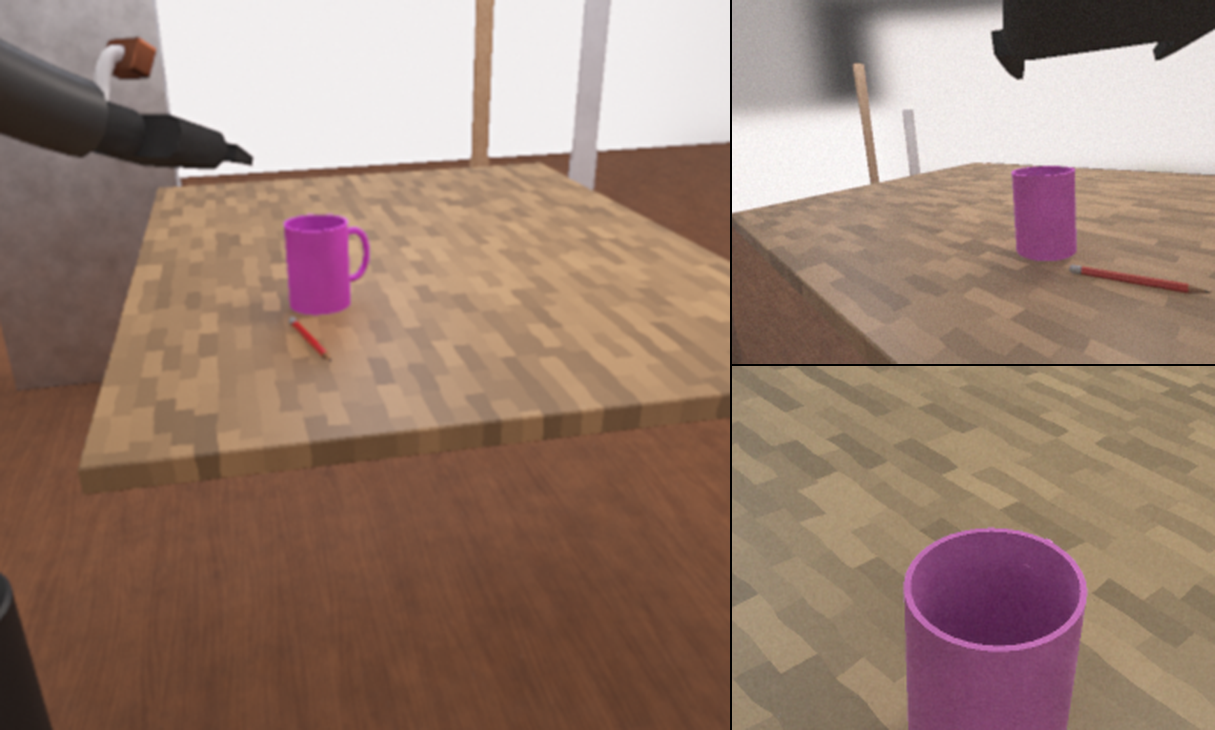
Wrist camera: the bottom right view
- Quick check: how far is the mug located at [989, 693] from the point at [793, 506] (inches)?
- It's about 12.1 in.
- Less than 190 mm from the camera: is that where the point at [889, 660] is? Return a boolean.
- False
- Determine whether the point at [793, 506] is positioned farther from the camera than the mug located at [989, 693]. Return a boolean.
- True
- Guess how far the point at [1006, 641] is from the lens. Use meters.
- Estimated at 0.393 m.
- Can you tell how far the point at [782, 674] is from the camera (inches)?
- That's 16.6 in.
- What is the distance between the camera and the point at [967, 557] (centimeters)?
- I'd say 35.6 cm.
